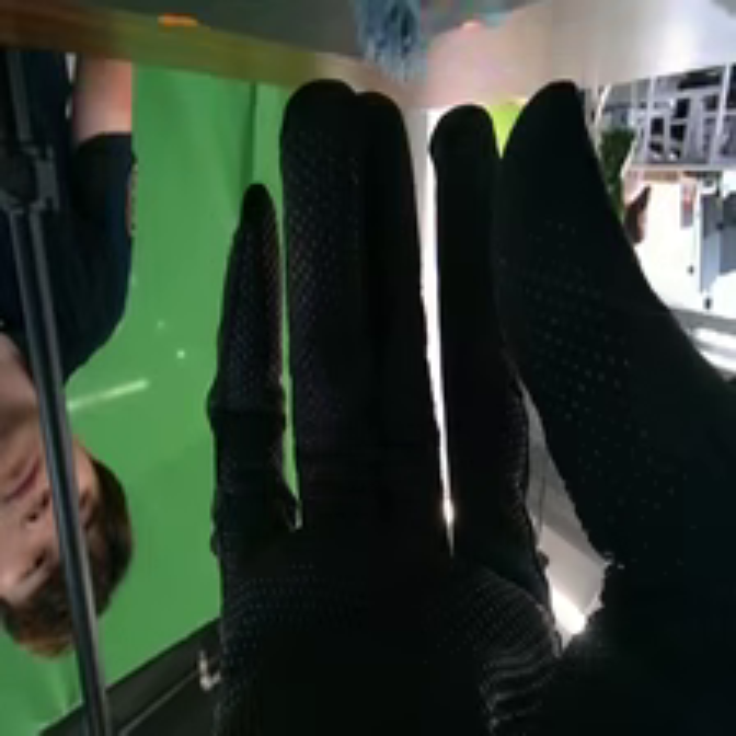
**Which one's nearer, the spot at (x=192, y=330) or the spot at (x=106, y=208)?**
spot at (x=106, y=208)

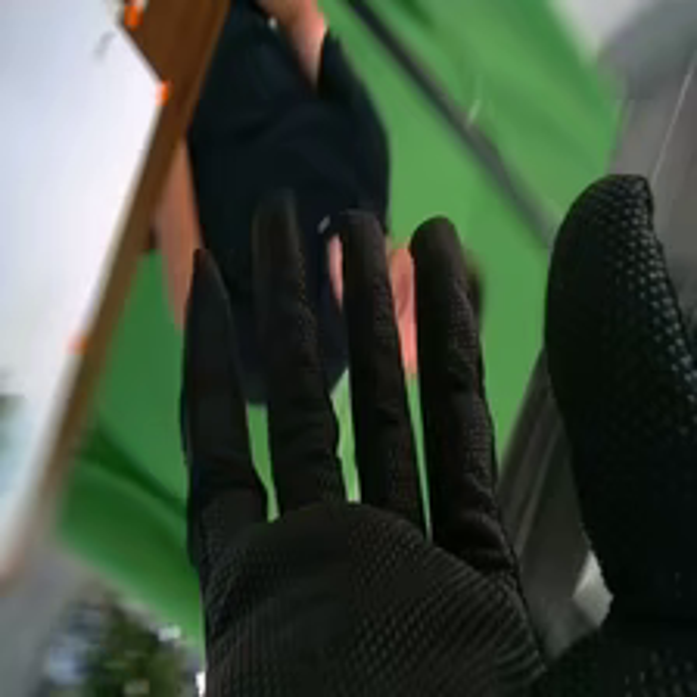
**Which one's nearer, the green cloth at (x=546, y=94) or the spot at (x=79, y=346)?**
spot at (x=79, y=346)

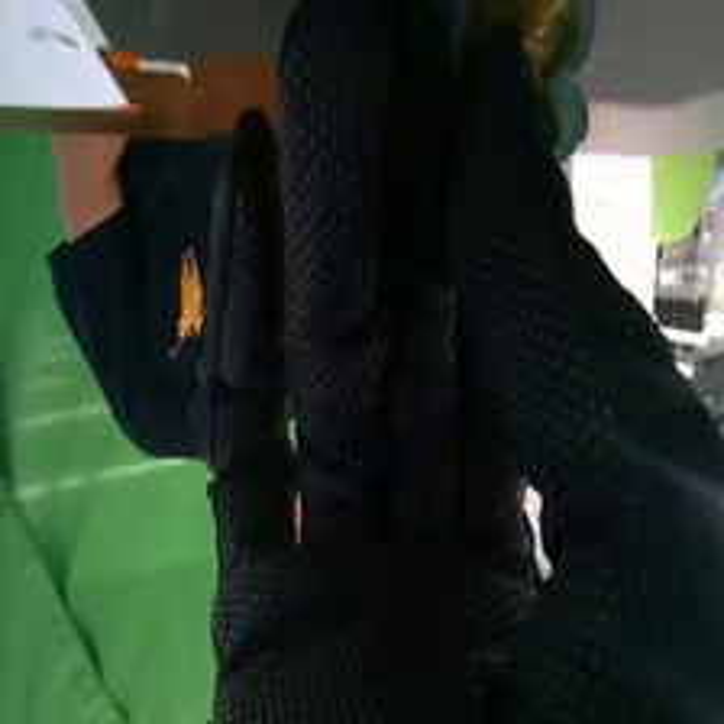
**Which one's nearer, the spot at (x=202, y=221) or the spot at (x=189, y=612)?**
spot at (x=202, y=221)

